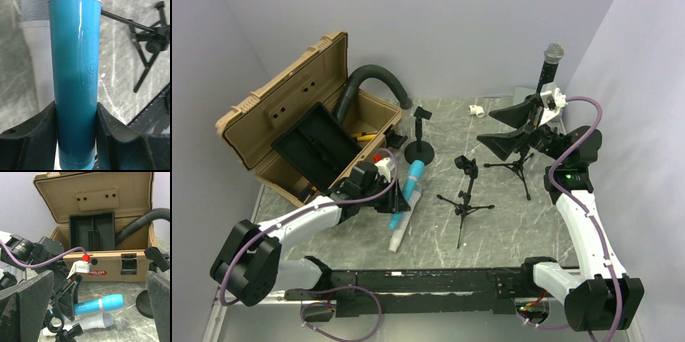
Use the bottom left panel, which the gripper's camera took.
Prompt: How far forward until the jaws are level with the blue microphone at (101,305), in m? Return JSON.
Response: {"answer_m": 0.096}

